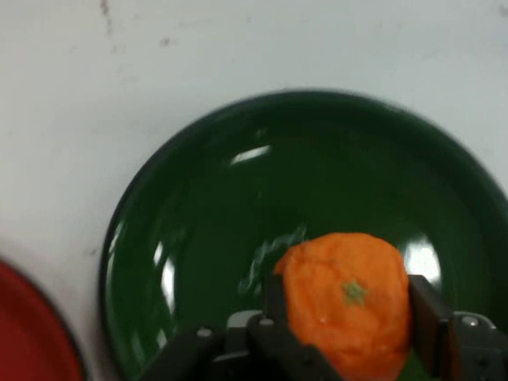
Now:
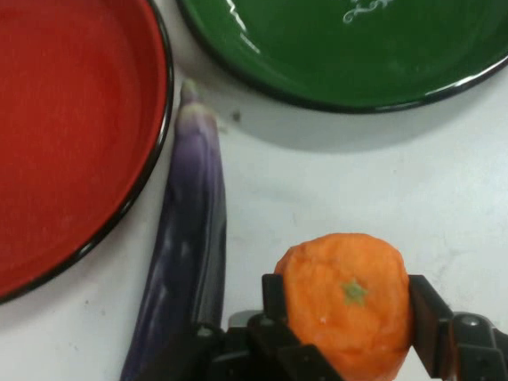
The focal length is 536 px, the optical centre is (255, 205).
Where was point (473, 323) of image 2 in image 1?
on the gripper
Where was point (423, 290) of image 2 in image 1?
on the gripper
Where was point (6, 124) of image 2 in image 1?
out of view
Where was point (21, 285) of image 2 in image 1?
out of view
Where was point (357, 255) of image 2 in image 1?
moved
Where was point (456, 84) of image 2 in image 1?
out of view
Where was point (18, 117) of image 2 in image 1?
out of view
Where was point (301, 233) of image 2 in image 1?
out of view
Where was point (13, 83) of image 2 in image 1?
out of view
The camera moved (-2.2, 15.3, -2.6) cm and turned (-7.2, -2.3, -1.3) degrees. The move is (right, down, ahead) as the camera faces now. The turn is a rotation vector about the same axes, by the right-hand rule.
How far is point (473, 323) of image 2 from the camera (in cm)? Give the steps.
Same point in image 1: it moves with the camera, so can't triangulate
Estimated depth ≈ 13.4 cm
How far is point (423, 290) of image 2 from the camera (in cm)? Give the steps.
Same point in image 1: it moves with the camera, so can't triangulate
Estimated depth ≈ 16.5 cm
